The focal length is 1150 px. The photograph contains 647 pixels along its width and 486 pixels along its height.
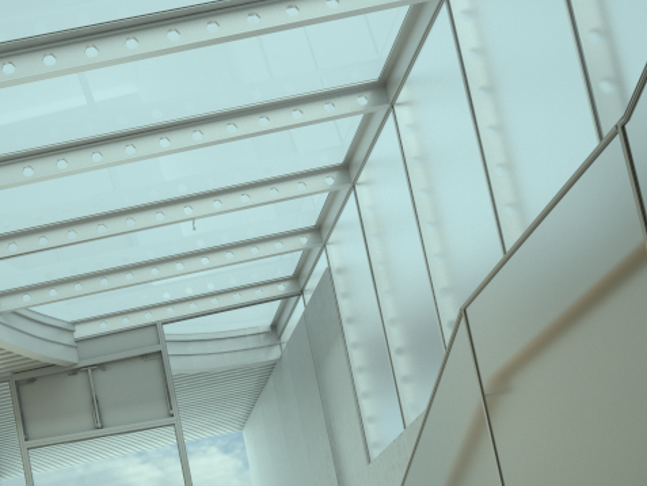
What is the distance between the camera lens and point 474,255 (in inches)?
364

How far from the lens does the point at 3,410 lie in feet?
47.1

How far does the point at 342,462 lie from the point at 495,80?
6960 millimetres

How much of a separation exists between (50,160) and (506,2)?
13.4ft

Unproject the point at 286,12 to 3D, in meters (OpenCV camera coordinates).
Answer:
(-0.29, -1.60, 9.07)

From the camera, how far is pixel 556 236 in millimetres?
3937

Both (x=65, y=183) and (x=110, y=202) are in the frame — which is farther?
(x=110, y=202)

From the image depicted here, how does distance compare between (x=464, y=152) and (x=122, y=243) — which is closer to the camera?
(x=464, y=152)

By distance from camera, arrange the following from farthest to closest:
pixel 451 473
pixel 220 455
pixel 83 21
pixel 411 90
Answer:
pixel 220 455
pixel 411 90
pixel 83 21
pixel 451 473

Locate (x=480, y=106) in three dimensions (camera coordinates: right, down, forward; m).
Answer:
(1.10, -0.91, 8.85)

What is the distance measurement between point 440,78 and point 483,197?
1.17m

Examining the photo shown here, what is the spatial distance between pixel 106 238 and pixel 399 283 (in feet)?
9.85

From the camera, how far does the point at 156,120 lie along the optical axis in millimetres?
10314

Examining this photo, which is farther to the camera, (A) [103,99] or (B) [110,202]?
(B) [110,202]

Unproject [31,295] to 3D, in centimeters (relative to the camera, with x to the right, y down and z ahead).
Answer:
(-332, 57, 1323)

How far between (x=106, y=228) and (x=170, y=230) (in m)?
1.09

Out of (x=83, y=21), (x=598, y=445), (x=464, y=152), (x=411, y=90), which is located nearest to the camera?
(x=598, y=445)

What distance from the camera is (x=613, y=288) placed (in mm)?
3576

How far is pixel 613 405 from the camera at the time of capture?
11.9ft

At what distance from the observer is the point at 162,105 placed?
33.1ft

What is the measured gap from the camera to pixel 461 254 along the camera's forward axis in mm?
9515

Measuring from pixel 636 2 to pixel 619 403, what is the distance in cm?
353

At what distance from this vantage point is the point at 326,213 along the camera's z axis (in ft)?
44.9
